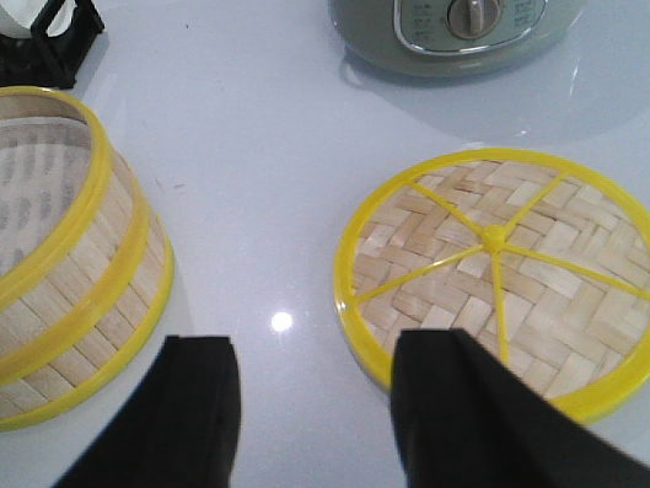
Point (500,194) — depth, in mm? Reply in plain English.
435 mm, roughly.

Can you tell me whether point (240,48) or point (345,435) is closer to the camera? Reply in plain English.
Point (345,435) is the nearer one.

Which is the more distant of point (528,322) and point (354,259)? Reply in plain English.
I think point (354,259).

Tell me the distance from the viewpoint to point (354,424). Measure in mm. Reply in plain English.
It's roughly 386 mm from the lens.

